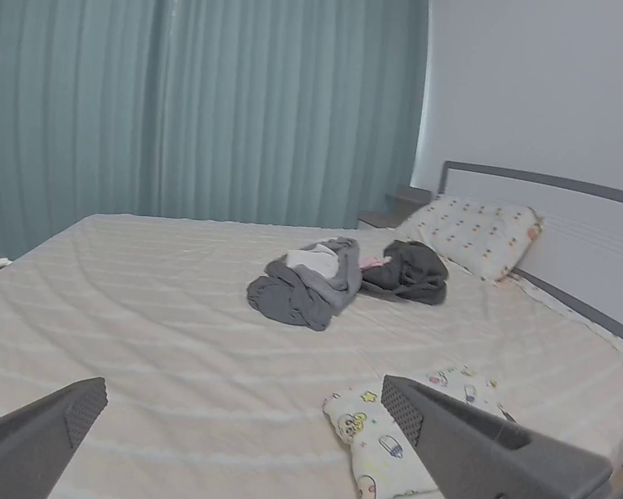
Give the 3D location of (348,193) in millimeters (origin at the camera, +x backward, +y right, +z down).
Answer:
(-1913, 245, -356)

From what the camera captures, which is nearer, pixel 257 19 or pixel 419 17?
pixel 257 19

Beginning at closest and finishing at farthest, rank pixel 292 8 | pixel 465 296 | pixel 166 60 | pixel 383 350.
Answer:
1. pixel 383 350
2. pixel 465 296
3. pixel 166 60
4. pixel 292 8

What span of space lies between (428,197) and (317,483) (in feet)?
5.81

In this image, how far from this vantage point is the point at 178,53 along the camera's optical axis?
4.159 ft

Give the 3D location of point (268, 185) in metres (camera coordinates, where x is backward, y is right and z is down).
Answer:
(-1.691, -0.244, -0.373)

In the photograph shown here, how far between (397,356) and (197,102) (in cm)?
150.3

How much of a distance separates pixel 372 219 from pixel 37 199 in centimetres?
208.9

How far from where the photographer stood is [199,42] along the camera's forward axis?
1.29 metres

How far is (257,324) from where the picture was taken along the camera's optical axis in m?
0.62

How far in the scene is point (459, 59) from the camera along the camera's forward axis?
154.5 centimetres

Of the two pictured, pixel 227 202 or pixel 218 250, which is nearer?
pixel 218 250

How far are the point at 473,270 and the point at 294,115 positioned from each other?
120.9cm

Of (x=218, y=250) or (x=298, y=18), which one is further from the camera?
(x=298, y=18)

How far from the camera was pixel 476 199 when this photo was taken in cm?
151.0

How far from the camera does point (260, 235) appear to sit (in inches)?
49.94

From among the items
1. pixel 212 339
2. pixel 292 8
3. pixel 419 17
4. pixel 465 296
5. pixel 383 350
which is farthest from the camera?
pixel 419 17

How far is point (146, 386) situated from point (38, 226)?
1599mm

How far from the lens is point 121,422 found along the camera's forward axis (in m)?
0.31

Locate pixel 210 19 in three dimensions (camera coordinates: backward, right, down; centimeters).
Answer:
(-126.4, -48.6, -125.6)

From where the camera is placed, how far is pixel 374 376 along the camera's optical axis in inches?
20.54

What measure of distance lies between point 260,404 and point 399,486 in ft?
0.73

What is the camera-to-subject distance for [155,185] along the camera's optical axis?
4.731 ft
